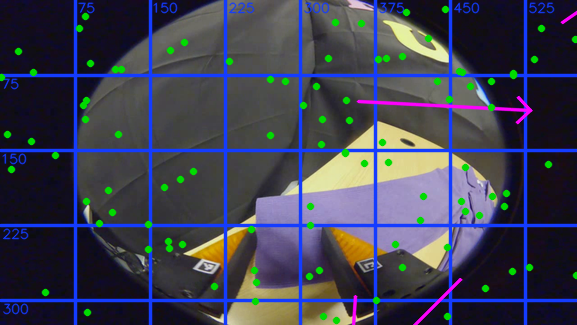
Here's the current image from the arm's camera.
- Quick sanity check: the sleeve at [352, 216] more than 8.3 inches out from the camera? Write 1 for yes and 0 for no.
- 0
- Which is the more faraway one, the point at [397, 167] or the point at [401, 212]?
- The point at [397, 167].
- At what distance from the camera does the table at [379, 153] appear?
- 11.5 inches.
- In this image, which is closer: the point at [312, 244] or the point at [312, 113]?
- The point at [312, 244].
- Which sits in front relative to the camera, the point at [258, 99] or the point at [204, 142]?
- The point at [204, 142].
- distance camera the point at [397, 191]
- 7.4 inches.
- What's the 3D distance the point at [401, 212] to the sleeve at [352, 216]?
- 3.4 inches.
